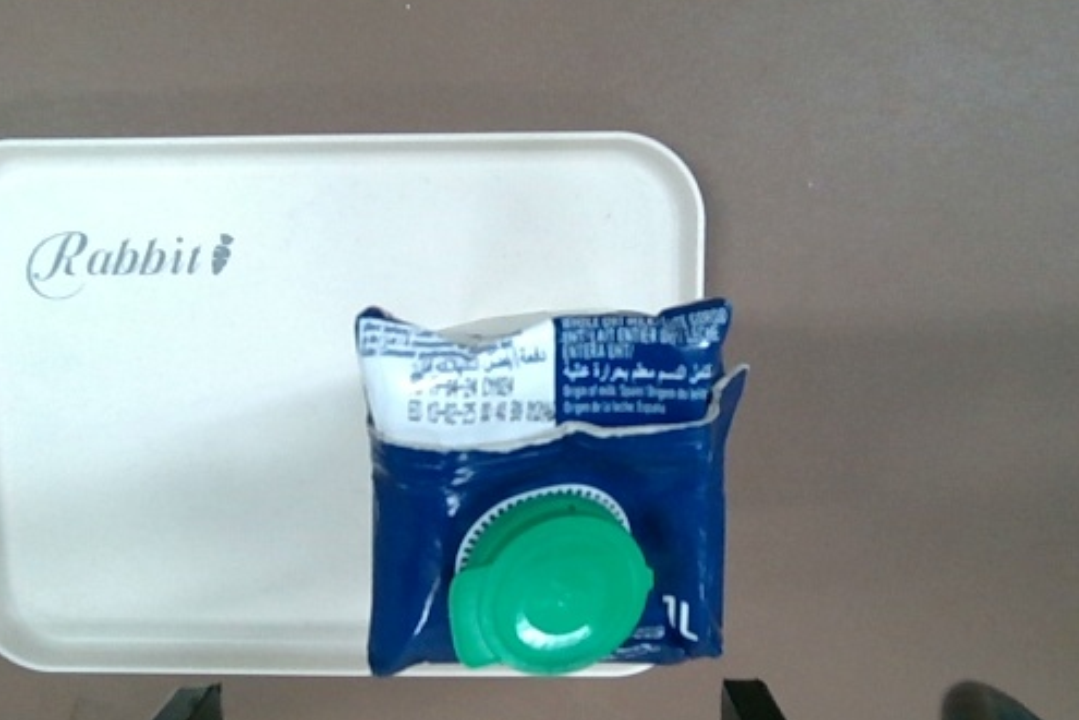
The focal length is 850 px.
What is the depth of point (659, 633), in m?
0.154
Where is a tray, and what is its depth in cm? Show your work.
Position in the image: (153, 297)
Endpoints: (318, 138), (325, 673)
Span in pixels = √((325 − 318)² + (673 − 138)²) = 535 px
Actual span ≈ 22.0 cm
Distance from the camera = focal length × actual span ÷ span in pixels = 850 × 22.0 ÷ 535 = 35.0 cm
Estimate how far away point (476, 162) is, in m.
0.329
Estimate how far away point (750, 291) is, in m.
0.336
